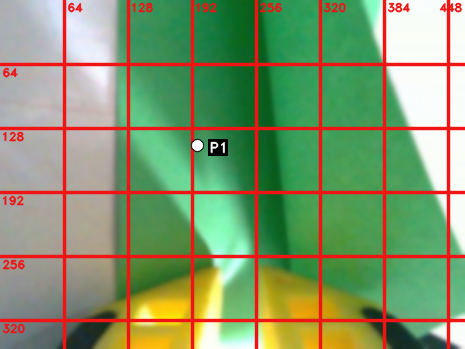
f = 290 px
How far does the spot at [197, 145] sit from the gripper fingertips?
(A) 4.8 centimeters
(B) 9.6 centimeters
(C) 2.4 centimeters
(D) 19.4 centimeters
A
